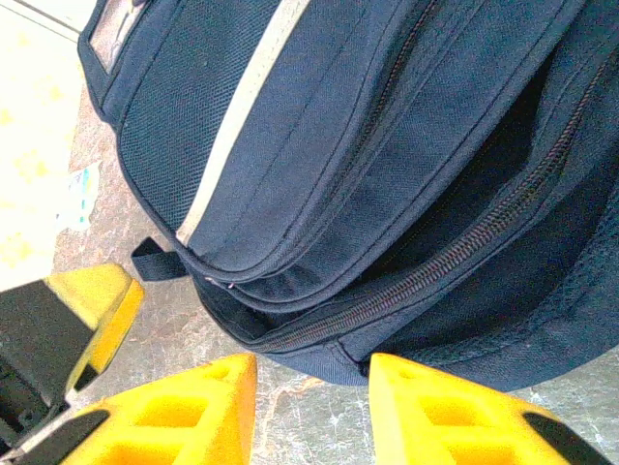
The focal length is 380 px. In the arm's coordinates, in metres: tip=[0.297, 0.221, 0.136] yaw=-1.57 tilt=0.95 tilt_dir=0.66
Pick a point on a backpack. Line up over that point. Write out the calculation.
Backpack: pixel (439, 162)
Going straight down, the gripper lands at: (443, 353)
Gap right in the picture ≈ 0.017 m
Gap up in the picture ≈ 0.067 m
Picture right, in the arm's axes = (cos(yaw), sin(yaw)) = (cos(-1.57), sin(-1.57)) = (0.001, -1.000)
Picture up, in the arm's axes = (-sin(yaw), cos(yaw)) = (1.000, 0.001)
Move = gap right · picture right + gap up · picture up = 0.017 · (0.001, -1.000) + 0.067 · (1.000, 0.001) = (0.067, -0.017) m
Goal = tip + move = (0.297, 0.221) + (0.067, -0.017) = (0.364, 0.204) m
Distance to move = √(0.067² + (-0.017)²) = 0.069 m
Lined up already (within 0.02 m)? 0.069 ≥ 0.02, so no
